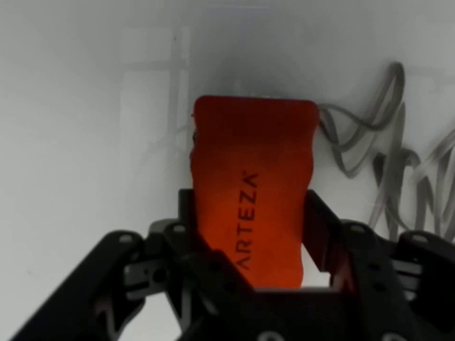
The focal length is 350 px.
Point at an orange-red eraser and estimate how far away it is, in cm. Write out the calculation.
Position in the image: (254, 142)
Edge pixels: (193, 188), (304, 195)
Span in pixels = √((304 − 193)² + (195 − 188)²) = 111 px
Actual span ≈ 4.8 cm
Depth = focal length × actual span / span in pixels = 350 × 4.8 / 111 = 15.1 cm
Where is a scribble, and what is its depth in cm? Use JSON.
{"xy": [393, 182], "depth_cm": 17.1}
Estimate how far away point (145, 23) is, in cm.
17.8
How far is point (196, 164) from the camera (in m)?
0.149
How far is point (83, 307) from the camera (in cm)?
8.7
